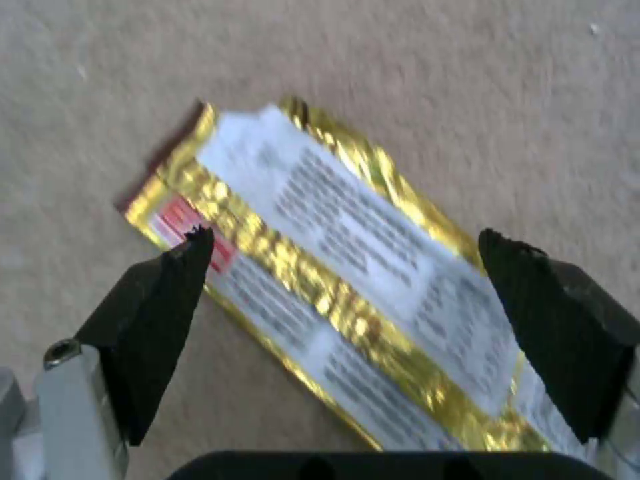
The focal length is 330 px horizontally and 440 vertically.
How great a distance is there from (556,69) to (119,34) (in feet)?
0.717

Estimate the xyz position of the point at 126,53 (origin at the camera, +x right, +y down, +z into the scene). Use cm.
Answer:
(-9.5, -6.9, 15.7)

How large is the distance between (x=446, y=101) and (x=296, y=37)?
7.7 centimetres

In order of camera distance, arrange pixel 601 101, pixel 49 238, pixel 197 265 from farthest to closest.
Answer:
pixel 601 101 → pixel 49 238 → pixel 197 265

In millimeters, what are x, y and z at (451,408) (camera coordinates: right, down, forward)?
(46, 45, 114)

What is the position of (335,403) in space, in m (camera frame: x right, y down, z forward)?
(0.006, 0.044, 0.117)

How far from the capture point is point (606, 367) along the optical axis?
0.238 feet

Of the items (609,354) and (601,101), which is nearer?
(609,354)

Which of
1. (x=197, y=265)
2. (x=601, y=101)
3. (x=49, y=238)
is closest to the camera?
(x=197, y=265)

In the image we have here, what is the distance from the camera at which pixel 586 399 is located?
0.257 feet

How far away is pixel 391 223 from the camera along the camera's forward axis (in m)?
0.133

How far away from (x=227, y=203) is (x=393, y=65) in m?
0.095

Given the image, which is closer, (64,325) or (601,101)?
(64,325)

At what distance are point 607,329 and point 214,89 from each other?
156 mm

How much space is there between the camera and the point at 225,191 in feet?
0.446

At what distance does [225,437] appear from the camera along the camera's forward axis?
0.116 meters

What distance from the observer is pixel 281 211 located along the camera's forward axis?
13.4 centimetres

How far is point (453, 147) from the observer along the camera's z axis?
148mm

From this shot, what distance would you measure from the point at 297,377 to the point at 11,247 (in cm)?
12.3

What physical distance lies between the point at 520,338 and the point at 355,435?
60mm

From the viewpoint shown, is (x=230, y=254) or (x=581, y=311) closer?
(x=581, y=311)

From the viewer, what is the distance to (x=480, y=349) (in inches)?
4.73

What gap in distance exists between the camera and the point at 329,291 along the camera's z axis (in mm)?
125
